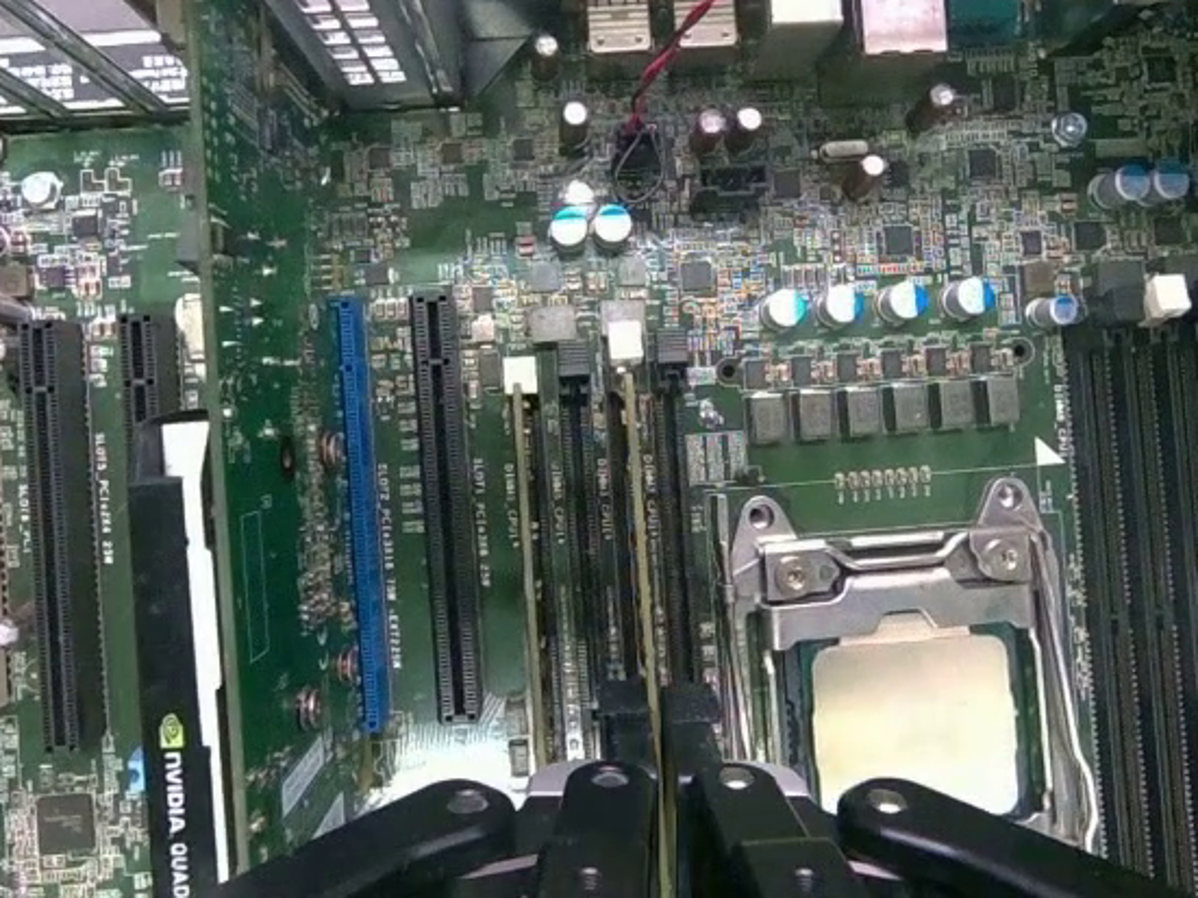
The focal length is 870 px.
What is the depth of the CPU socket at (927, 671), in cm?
19.2
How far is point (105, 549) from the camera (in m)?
0.185
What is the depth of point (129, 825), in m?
0.183
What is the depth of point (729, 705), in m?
0.186
